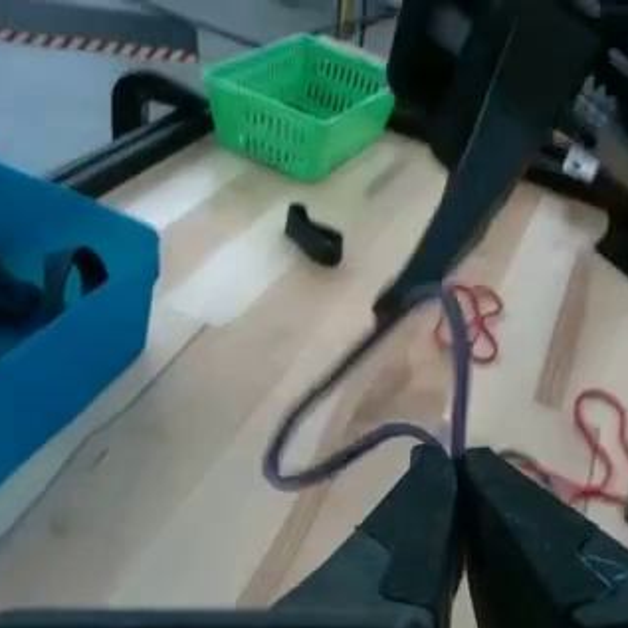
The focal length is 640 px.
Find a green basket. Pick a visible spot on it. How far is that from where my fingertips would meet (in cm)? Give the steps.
Where the fingertips would meet: pixel (459, 475), depth ≈ 11.0 cm
Green basket: pixel (308, 80), depth ≈ 59.4 cm
Ahead = object depth - fingertip depth = 59.4 - 11.0 = 48.4 cm
Right of the fingertips ≈ -9.5 cm
Down from the fingertips ≈ -28.1 cm
Distance = √(ahead² + right² + down²) = √(48.4² + (-9.5)² + (-28.1)²) = 56.8 cm
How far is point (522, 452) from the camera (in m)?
0.347
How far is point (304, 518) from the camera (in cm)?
29.0
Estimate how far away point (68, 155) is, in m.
2.020
